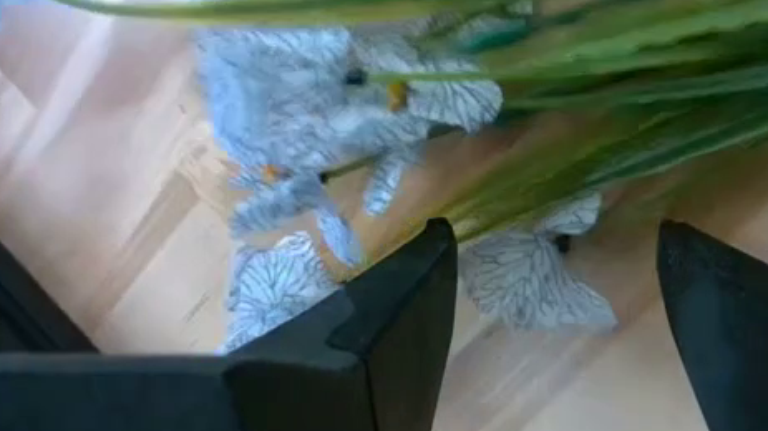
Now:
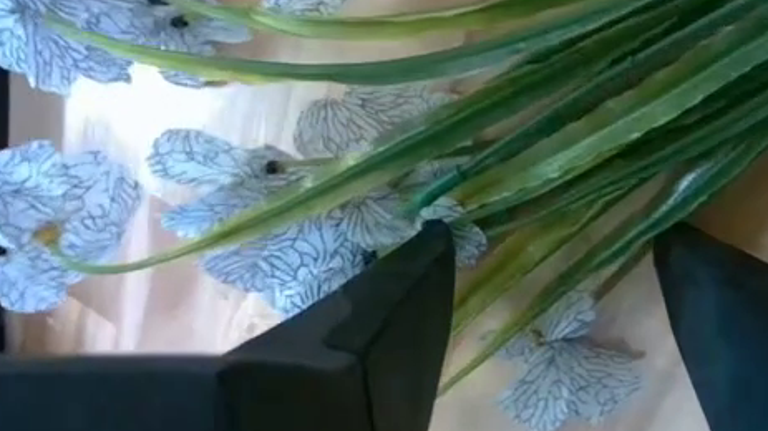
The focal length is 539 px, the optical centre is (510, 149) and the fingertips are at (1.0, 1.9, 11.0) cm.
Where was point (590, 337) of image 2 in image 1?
[578, 246]
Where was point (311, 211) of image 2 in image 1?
[338, 19]
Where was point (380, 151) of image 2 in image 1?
out of view
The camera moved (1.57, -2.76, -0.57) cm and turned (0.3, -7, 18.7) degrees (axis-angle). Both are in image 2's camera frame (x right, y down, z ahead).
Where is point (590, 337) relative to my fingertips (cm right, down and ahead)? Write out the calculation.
In image 1: (578, 246)
Lens distortion: small
Corrected for the turn = (578, 246) rotated by (-0.3, 7, -18.7) degrees = (674, 213)
Shift in y = 213 - 337 = -124 px
Pixels from centre = 213 - 149 = 64 px
Depth = (focal length * move down - pixels from centre * move ahead) / shift = (539 * (-2.76) - 64 * (-0.57)) / (-124) = (-1487.64 - (-36.48)) / (-124) = -1451.16 / (-124) = 11.7 cm
Right of the camera = (x - centre x) * depth / focal length = (590 - 510) * 11.7 / 539 = 1.7 cm
Down from the camera = (y - centre y) * depth / focal length = (337 - 149) * 11.7 / 539 = 4.1 cm
From the fingertips = (right, down, depth) - fingertips = (1.7, 4.1, 11.7) - (1.0, 1.9, 11.0) = (0.7, 2.2, 0.7) cm
Is that point where the fingertips would close? no
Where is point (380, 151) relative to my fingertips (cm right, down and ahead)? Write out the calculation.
In image 1: out of view, so can't triangulate
Estimated depth: about 9.5 cm
Right of the camera = (x - centre x) * depth / focal length = (380 - 510) * 9.5 / 539 = -2.3 cm
Down from the camera = (y - centre y) * depth / focal length = (151 - 149) * 9.5 / 539 = 0.0 cm
From the fingertips = (right, down, depth) - fingertips = (-2.3, 0.0, 9.5) - (1.0, 1.9, 11.0) = (-3.3, -1.9, -1.5) cm
Is that point where the fingertips would close? no
